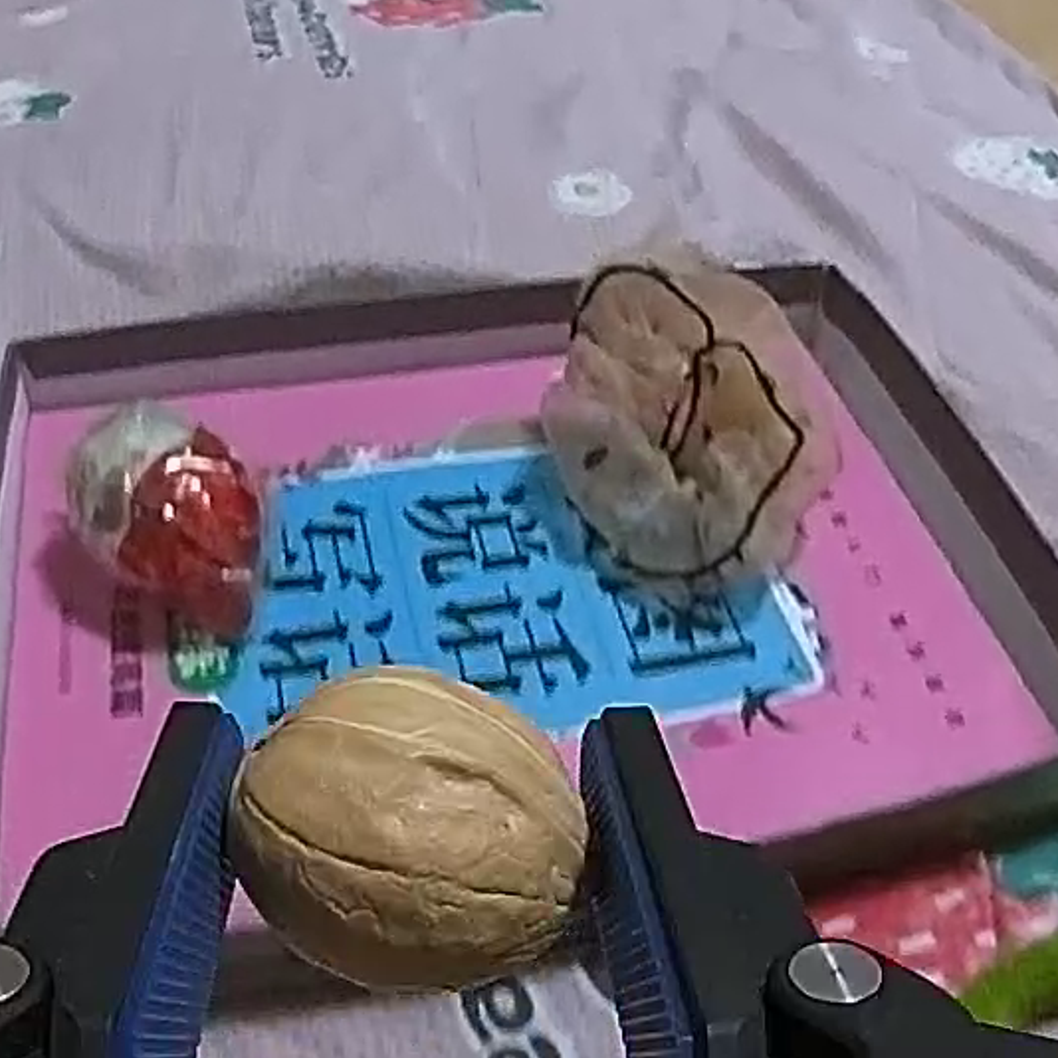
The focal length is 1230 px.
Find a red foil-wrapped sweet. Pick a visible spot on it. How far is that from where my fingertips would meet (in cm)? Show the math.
Where the fingertips would meet: pixel (421, 742), depth ≈ 13.1 cm
Red foil-wrapped sweet: pixel (161, 500), depth ≈ 32.6 cm
Forward = object depth − fingertip depth = 32.6 − 13.1 = 19.5 cm
Right of the fingertips ≈ -7.0 cm
Down from the fingertips ≈ -1.4 cm
Distance = √(forward² + right² + down²) = √(19.5² + (-7.0)² + (-1.4)²) = 20.8 cm
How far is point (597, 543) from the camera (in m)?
0.37
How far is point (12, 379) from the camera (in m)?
0.40
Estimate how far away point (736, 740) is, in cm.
31.5
